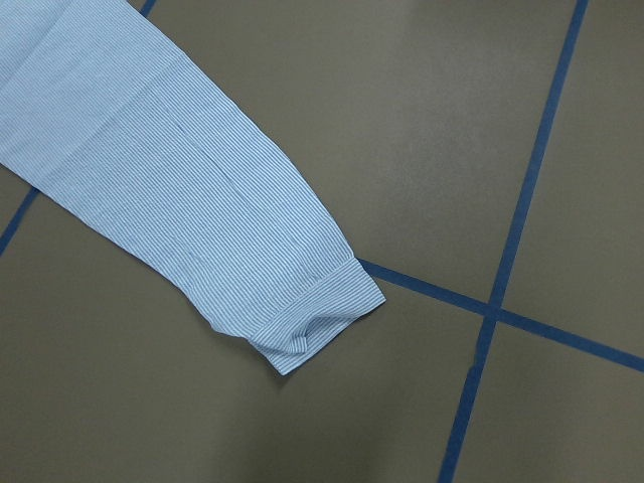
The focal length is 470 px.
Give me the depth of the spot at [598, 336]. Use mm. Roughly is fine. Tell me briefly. 351 millimetres, roughly.
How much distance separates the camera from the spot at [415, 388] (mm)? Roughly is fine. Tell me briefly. Looks like 347 millimetres.
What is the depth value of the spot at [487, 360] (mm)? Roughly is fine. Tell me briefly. Roughly 350 millimetres from the viewpoint.
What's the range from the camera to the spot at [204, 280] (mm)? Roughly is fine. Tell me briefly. Depth: 375 millimetres.
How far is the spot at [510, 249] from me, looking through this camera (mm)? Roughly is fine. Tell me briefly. Roughly 374 millimetres.
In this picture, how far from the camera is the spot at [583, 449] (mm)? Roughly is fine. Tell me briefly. About 329 millimetres from the camera.
